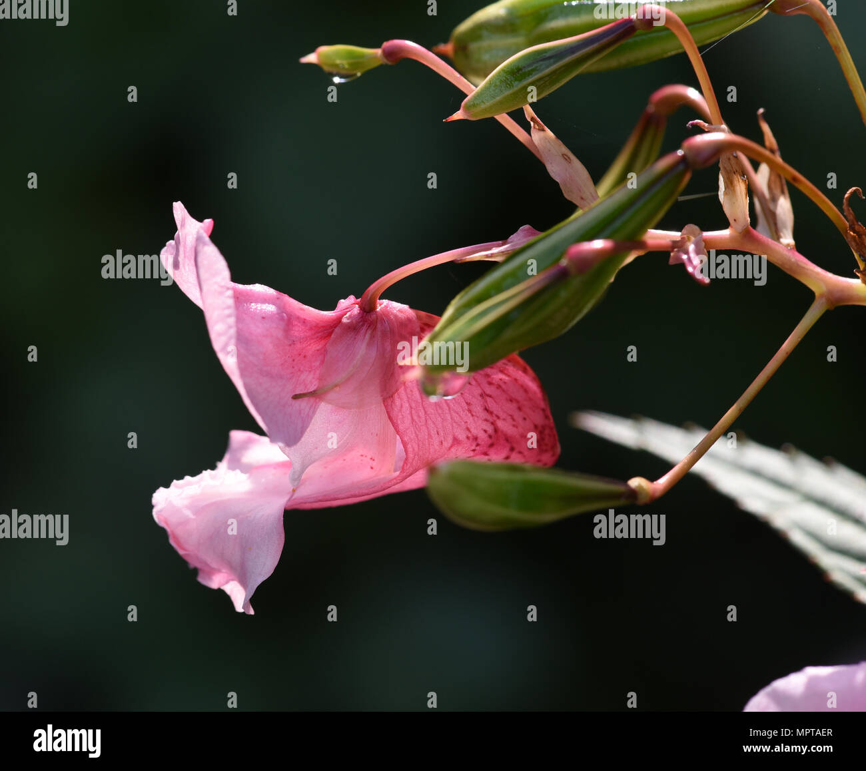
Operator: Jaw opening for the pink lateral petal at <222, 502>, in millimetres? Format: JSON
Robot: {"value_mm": 12}
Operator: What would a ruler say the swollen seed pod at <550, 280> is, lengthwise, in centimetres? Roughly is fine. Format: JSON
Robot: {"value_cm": 2}
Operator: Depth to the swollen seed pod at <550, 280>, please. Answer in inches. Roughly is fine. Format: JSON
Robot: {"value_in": 4}
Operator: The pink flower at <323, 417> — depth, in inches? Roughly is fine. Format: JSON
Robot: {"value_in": 5}
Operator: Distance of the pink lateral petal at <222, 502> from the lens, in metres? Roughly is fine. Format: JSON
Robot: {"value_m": 0.13}
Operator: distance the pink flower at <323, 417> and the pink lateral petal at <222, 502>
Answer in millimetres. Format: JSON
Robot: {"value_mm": 14}
